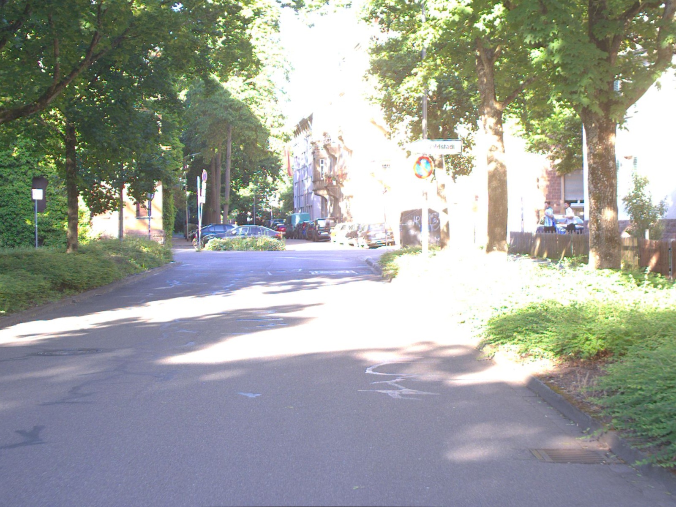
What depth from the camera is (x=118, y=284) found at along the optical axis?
3539 centimetres

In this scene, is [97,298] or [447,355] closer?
[447,355]

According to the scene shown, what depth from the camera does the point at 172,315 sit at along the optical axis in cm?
2486

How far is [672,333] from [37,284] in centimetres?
1496

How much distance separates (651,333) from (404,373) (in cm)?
273

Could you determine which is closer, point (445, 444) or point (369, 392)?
point (445, 444)

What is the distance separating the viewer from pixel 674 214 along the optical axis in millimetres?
41066

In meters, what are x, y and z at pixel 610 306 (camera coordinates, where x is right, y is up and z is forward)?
(2.66, -0.52, 14.13)

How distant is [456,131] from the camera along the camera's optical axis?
40.6m

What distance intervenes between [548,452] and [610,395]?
2088 mm

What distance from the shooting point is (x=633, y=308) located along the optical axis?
50.9 ft

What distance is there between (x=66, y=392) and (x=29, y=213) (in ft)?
198

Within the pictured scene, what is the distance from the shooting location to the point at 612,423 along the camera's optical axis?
1063 cm

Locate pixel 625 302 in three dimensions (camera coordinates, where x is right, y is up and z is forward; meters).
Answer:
(3.18, -0.54, 16.10)

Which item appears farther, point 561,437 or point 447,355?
point 447,355

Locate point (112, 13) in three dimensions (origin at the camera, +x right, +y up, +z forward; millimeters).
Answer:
(-4264, 4517, 27314)

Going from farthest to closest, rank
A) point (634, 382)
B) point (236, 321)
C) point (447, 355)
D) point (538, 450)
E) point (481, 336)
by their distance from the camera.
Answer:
1. point (236, 321)
2. point (481, 336)
3. point (447, 355)
4. point (634, 382)
5. point (538, 450)

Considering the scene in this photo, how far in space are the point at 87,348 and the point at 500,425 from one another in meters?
8.45

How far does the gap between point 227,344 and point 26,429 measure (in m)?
7.83

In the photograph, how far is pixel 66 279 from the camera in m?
29.4

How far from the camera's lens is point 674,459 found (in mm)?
8793

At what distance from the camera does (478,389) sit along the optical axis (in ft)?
44.9

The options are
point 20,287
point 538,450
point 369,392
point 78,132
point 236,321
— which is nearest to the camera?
point 538,450
